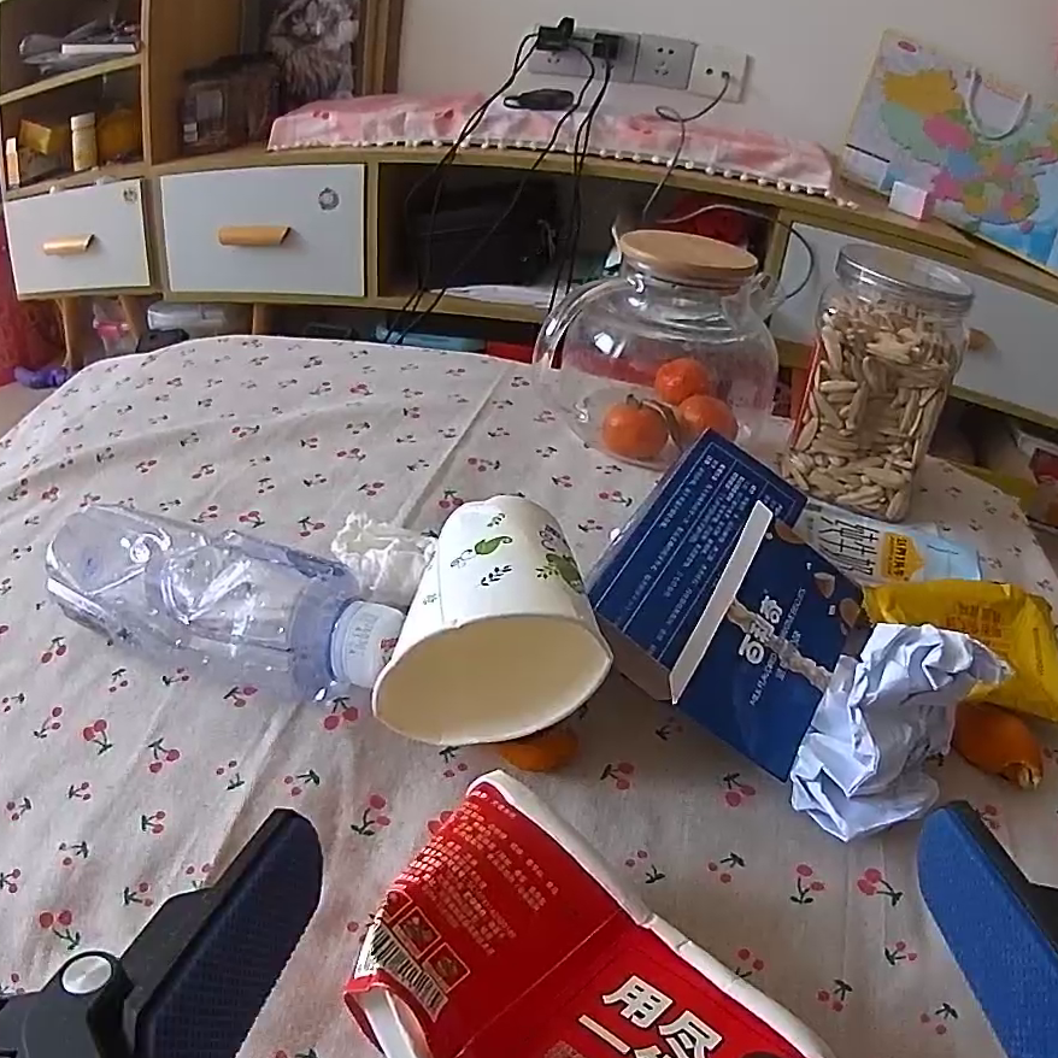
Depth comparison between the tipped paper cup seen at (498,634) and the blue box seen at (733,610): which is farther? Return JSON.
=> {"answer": "blue box"}
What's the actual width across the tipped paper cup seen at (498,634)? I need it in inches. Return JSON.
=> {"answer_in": 3}
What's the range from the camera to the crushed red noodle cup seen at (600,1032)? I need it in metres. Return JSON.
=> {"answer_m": 0.17}
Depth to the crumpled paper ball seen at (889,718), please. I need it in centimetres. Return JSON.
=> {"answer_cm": 25}
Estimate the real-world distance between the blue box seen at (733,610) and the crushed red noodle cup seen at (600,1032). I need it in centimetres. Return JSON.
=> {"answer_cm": 15}
